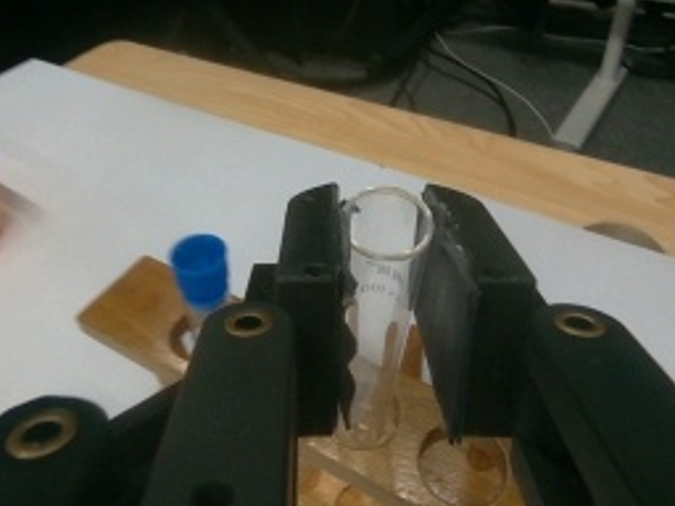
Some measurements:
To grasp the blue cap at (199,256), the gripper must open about 0.014 m.
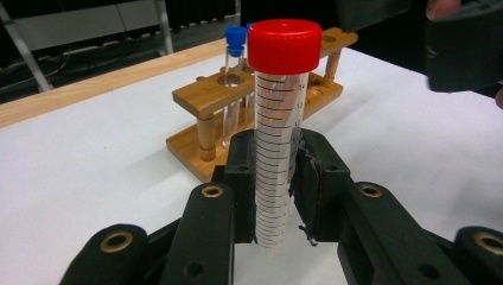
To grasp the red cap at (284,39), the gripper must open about 0.018 m.
